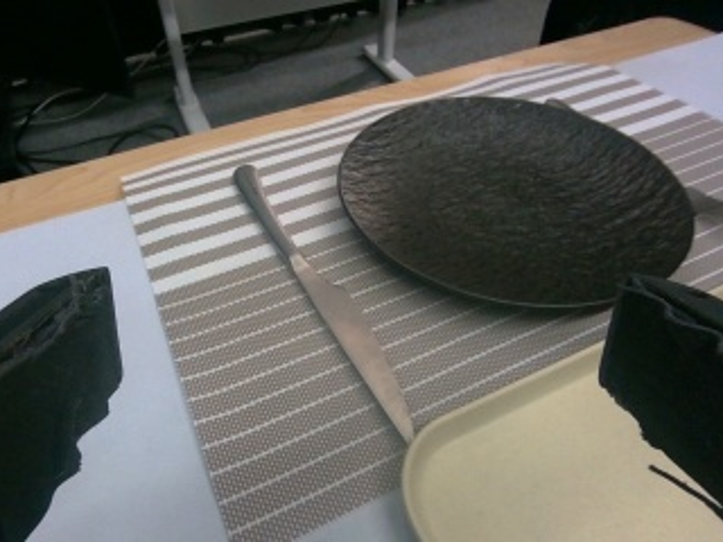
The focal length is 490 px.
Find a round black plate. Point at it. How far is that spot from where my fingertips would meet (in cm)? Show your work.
Where the fingertips would meet: at (356, 304), depth ≈ 11.4 cm
Round black plate: at (509, 197), depth ≈ 31.6 cm
Forward = object depth - fingertip depth = 31.6 - 11.4 = 20.2 cm
Right of the fingertips ≈ 11.6 cm
Down from the fingertips ≈ -5.5 cm
Total distance = √(forward² + right² + down²) = √(20.2² + 11.6² + (-5.5)²) = 23.9 cm
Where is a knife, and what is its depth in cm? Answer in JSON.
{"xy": [340, 310], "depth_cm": 26.4}
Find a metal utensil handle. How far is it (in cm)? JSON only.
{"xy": [245, 175], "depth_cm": 34.8}
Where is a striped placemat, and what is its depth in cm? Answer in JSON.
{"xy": [301, 446], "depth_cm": 21.6}
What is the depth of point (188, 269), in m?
0.295
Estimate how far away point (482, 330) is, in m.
0.255
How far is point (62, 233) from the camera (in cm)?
32.2
